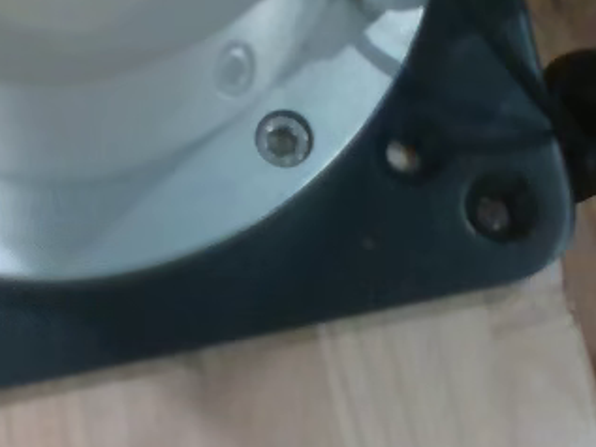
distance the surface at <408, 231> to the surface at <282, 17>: 4 centimeters
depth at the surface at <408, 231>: 18 centimeters
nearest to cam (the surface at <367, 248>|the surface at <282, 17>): The surface at <282, 17>
